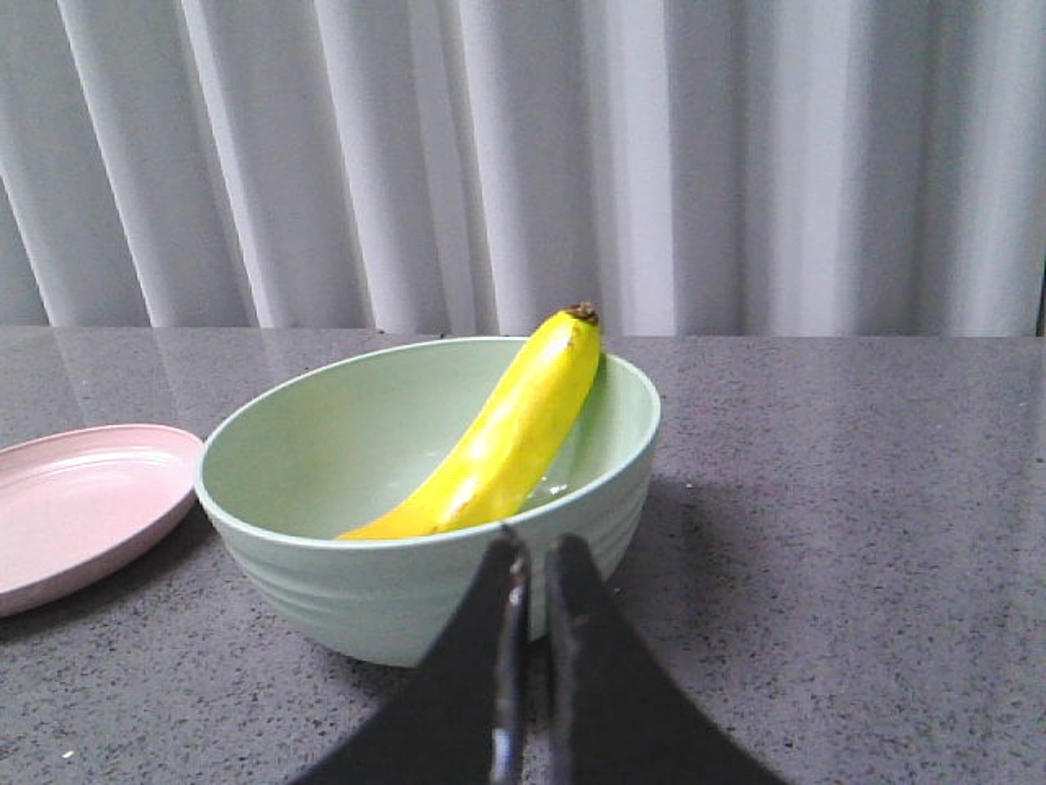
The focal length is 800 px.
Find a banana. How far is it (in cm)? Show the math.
Position in the image: (499, 437)
Edge pixels: (469, 425), (535, 487)
Apparent size = √((535 - 469)² + (487 - 425)²) = 91 px
True size ≈ 4.3 cm
Depth = focal length × true size / apparent size = 800 × 4.3 / 91 = 37.8 cm
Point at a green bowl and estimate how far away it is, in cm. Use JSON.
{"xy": [327, 565], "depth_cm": 26.1}
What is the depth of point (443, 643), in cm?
8.5
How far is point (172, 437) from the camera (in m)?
0.53
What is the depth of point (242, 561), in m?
0.29
